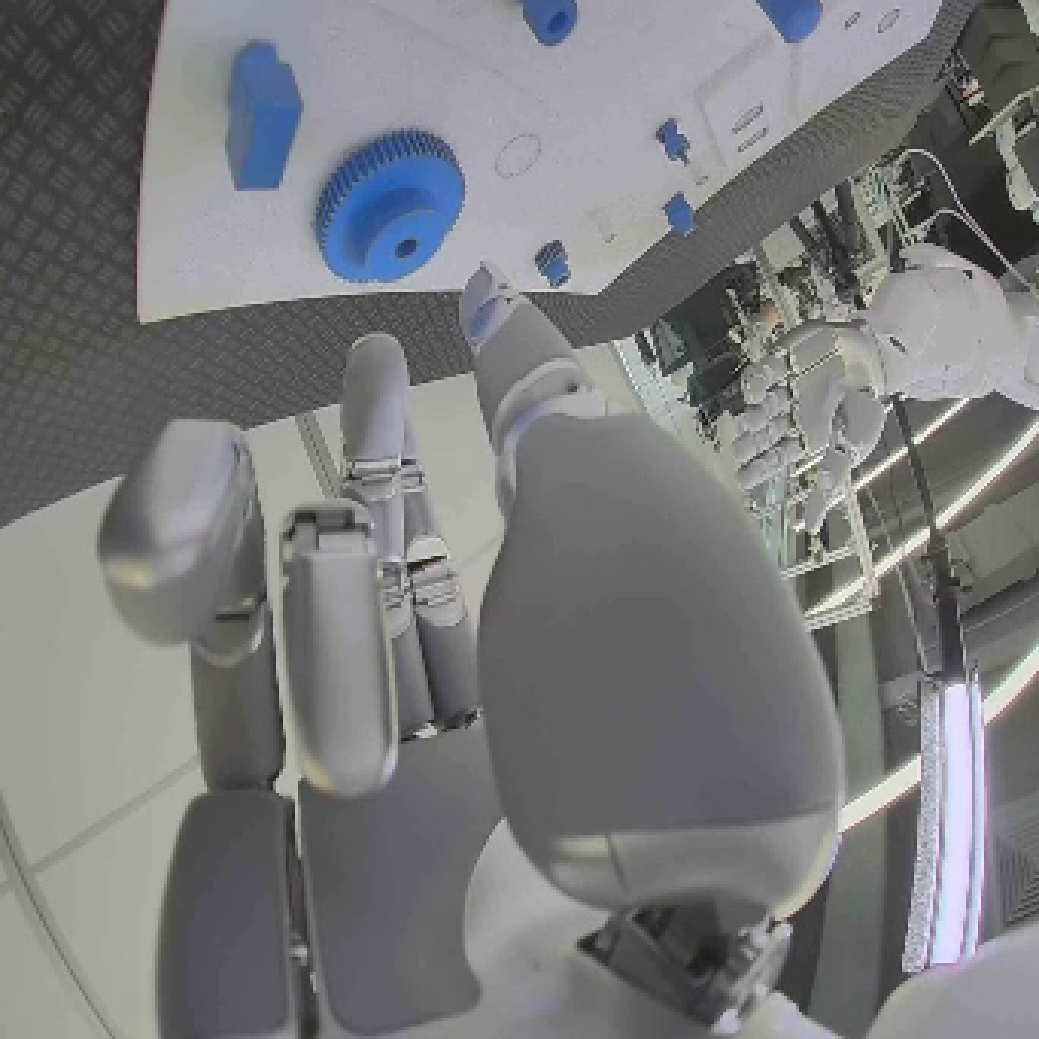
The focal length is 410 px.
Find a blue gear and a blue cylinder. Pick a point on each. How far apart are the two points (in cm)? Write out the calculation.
Blue gear: pixel (399, 195), depth ≈ 12.8 cm
Blue cylinder: pixel (551, 25), depth ≈ 8.3 cm
Difference in the image plane ≈ 5.2 cm
Depth difference = 12.8 − 8.3 = 4.5 cm
Total distance = √(difference in the image plane² + depth difference²) = √(5.2² + 4.5²) = 6.9 cm
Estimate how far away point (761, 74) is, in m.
0.163
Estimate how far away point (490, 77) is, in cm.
11.7
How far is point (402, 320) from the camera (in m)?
0.256
